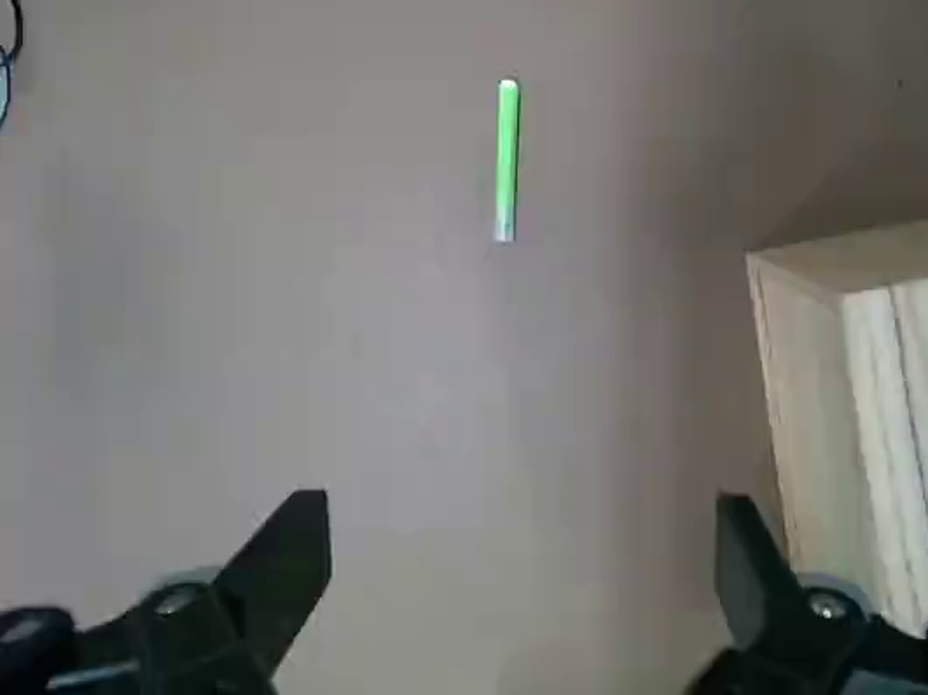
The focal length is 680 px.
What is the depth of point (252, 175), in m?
0.570
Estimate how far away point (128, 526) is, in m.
0.618
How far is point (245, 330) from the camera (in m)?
0.590
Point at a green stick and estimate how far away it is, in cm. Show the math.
Position in the image: (507, 91)
Opposite edges: (504, 242), (509, 79)
Apparent span = sqrt((509 - 504)**2 + (242 - 79)**2) = 163 px
Real span ~ 13.3 cm
Depth = focal length * real span / apparent span = 680 * 13.3 / 163 = 55.5 cm
